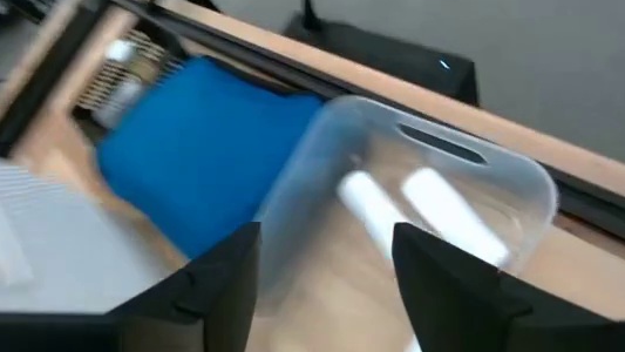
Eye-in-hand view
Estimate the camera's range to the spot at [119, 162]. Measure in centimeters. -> Around 33.3 cm
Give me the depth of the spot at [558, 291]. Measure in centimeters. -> Around 23.3 cm
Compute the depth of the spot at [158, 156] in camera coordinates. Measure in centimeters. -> Around 31.7 cm
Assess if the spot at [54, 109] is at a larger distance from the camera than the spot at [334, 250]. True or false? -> True
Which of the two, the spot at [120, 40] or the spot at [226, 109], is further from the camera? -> The spot at [120, 40]
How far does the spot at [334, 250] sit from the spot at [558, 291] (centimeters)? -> Around 14.5 cm
